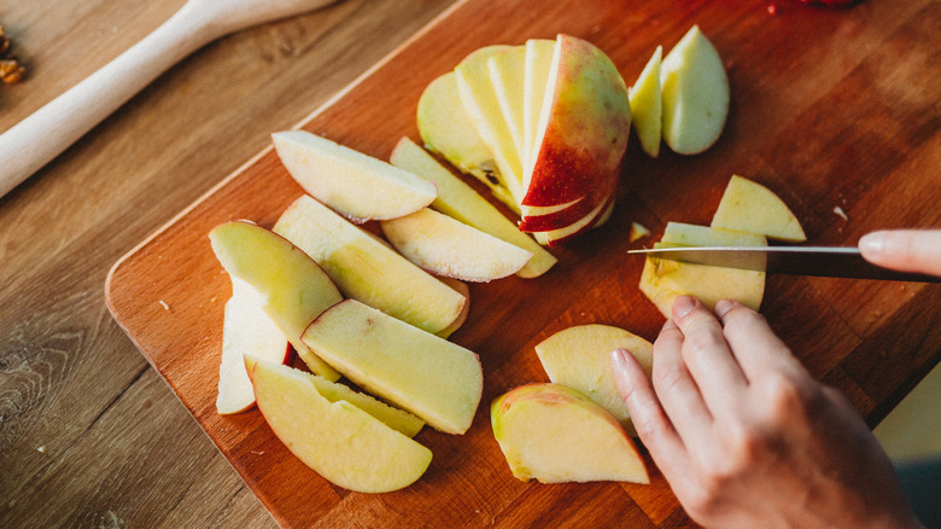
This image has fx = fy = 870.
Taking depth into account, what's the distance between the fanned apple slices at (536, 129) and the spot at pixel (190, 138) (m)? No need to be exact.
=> Straight line: 0.14 m.
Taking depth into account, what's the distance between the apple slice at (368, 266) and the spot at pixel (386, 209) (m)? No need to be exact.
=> Straight line: 0.02 m.
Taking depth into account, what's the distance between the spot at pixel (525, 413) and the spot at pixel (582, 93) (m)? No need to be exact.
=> Straight line: 0.11 m.
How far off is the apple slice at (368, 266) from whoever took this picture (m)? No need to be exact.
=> The apple slice at (368, 266) sits about 0.32 m away.
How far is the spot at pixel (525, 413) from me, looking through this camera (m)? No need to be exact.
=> The camera is 0.30 m from the spot at pixel (525, 413).
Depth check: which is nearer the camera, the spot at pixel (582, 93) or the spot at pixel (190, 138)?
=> It's the spot at pixel (582, 93).
